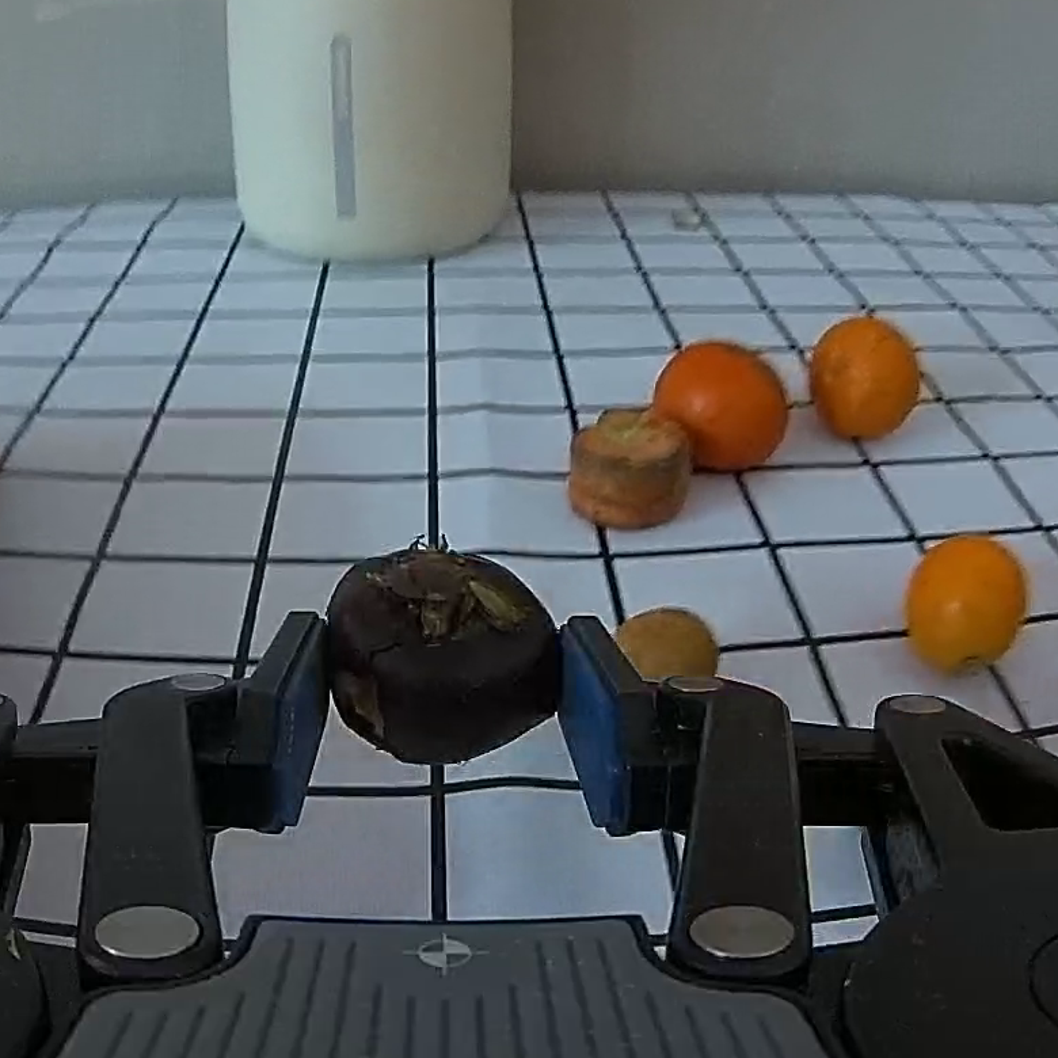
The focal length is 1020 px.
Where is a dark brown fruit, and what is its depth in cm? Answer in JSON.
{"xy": [442, 655], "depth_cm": 14.0}
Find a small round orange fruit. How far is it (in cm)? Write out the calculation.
Location: (720, 392)
Edge pixels: (682, 349), (767, 458)
Apparent span = sqrt((767 - 682)^2 + (458 - 349)^2) = 138 px
Actual span: about 4.3 cm
Depth = focal length * actual span / apparent span = 1020 * 4.3 / 138 = 31.8 cm
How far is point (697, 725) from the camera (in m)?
0.099
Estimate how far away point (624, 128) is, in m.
0.547
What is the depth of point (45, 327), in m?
0.404
